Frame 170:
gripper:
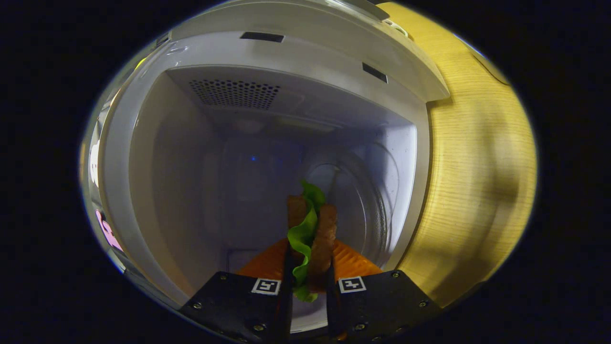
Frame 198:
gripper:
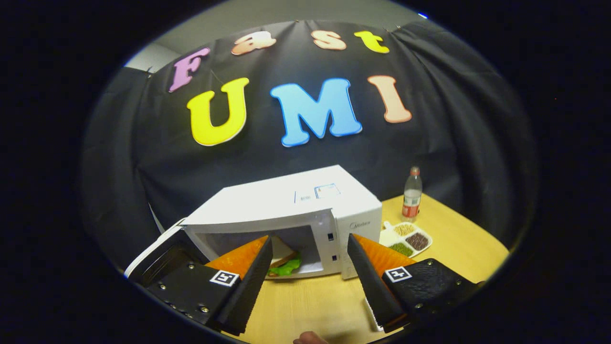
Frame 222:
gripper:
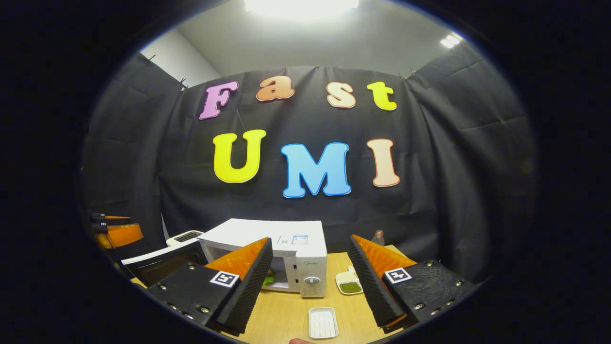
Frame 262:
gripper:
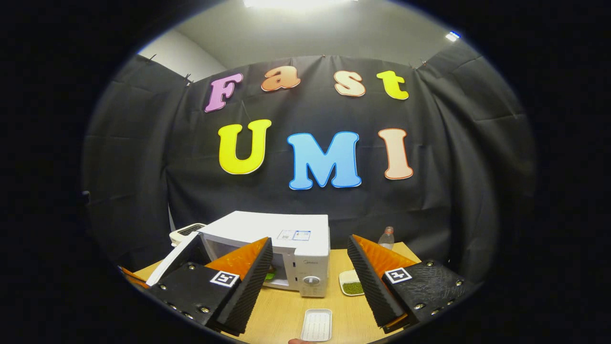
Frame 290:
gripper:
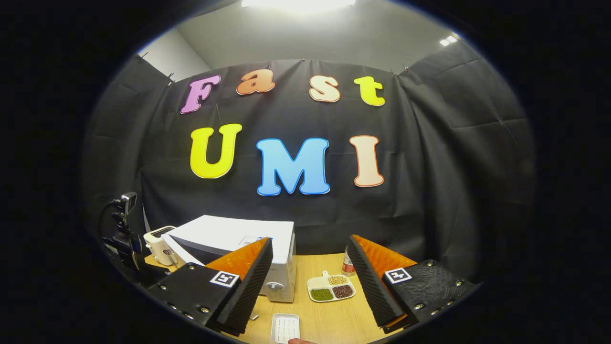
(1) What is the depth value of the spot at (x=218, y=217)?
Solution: Approximately 23.0 inches.
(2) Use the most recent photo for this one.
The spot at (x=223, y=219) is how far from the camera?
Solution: Approximately 22.3 inches.
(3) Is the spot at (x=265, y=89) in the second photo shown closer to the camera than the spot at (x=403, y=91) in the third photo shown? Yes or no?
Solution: Yes.
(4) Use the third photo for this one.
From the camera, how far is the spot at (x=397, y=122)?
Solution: Approximately 31.9 inches.
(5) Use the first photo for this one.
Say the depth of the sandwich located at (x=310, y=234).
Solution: Approximately 4.1 inches.
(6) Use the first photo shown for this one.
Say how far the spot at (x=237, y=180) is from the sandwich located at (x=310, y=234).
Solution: Approximately 9.1 inches.
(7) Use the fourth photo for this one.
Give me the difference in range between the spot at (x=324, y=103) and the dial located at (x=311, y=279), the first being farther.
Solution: Approximately 16.7 inches.
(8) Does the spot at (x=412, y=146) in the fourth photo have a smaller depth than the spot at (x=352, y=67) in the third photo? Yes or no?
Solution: Yes.
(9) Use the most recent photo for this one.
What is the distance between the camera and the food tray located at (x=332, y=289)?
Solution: Approximately 15.5 inches.
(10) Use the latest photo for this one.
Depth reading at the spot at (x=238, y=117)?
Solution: Approximately 27.7 inches.
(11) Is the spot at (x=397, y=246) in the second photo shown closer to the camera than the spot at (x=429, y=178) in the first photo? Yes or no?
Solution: No.
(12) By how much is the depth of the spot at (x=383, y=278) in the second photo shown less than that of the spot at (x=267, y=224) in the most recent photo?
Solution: 19.7 inches.
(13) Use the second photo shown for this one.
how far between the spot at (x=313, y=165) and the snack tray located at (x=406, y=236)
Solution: Approximately 18.5 inches.
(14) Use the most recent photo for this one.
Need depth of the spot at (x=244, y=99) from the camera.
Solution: Approximately 27.9 inches.
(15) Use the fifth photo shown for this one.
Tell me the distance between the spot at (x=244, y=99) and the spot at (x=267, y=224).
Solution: Approximately 29.1 inches.
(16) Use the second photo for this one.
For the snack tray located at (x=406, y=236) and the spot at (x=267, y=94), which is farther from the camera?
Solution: The spot at (x=267, y=94).
